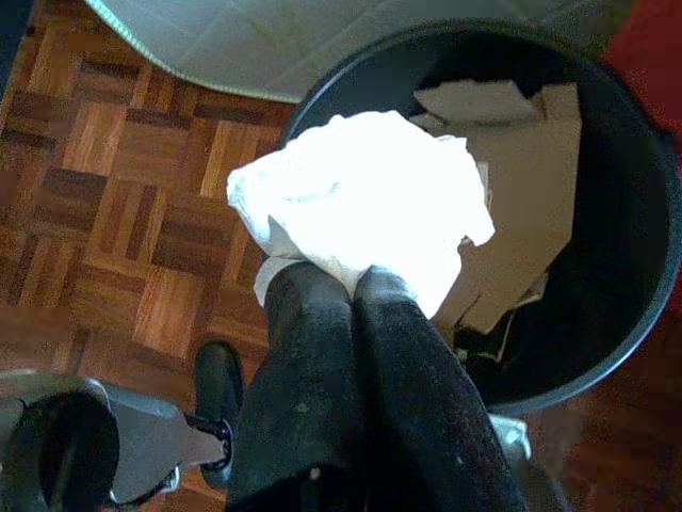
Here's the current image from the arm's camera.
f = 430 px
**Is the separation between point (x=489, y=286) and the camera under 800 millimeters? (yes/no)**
yes

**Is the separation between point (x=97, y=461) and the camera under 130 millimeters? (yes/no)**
no

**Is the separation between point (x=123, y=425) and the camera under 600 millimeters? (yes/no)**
yes

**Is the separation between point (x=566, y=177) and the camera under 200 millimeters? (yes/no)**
no

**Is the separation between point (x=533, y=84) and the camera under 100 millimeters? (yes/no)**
no

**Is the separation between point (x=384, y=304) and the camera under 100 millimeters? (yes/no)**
yes

